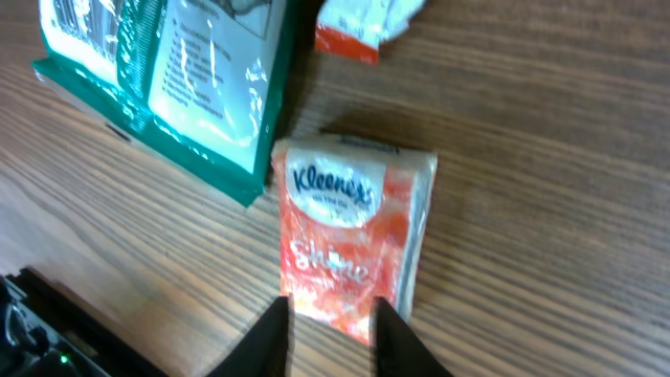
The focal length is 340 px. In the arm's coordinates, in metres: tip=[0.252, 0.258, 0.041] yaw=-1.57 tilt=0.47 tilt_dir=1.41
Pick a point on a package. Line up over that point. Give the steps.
Package: at (354, 182)
Spot straight below the gripper: (367, 263)
Error right in the image: about -0.005 m
Error up in the image: about 0.030 m
Image right, in the arm's axes = (cos(yaw), sin(yaw)) = (cos(-1.57), sin(-1.57)) = (0.001, -1.000)
Image up, in the arm's axes = (-sin(yaw), cos(yaw)) = (1.000, 0.001)
Move = error right * image right + error up * image up = -0.005 * (0.001, -1.000) + 0.030 * (1.000, 0.001) = (0.030, 0.005) m
Goal = tip + move = (0.252, 0.258) + (0.030, 0.005) = (0.282, 0.263) m
Length of the move = sqrt(0.030^2 + 0.005^2) = 0.030 m
Lined up before moving (within 0.02 m)? 0.030 >= 0.02, so no
